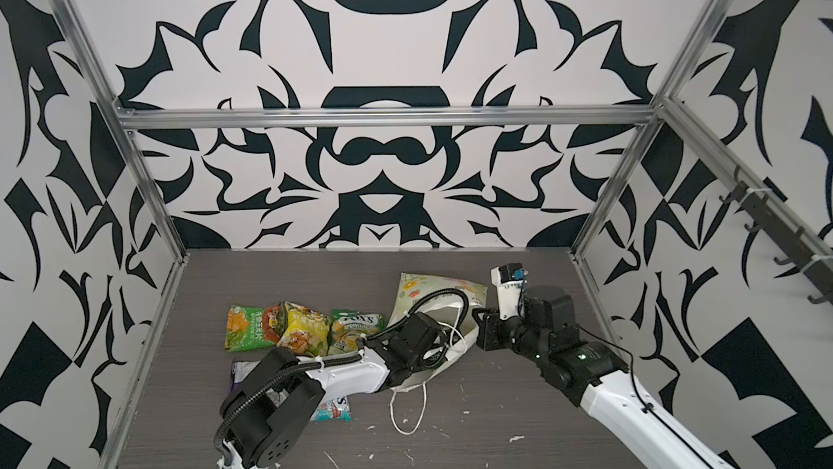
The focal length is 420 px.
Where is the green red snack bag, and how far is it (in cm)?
(248, 328), 102.1 cm
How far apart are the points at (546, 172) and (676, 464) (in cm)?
82.4
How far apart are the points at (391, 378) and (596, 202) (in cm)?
83.7
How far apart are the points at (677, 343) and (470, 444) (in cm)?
49.1
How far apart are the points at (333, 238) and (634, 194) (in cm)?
79.5
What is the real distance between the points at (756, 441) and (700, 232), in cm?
39.1
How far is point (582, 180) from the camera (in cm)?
110.6
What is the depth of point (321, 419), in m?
0.89
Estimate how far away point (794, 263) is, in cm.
62.9
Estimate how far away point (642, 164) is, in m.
1.02
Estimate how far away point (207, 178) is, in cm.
109.5
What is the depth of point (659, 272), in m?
0.95
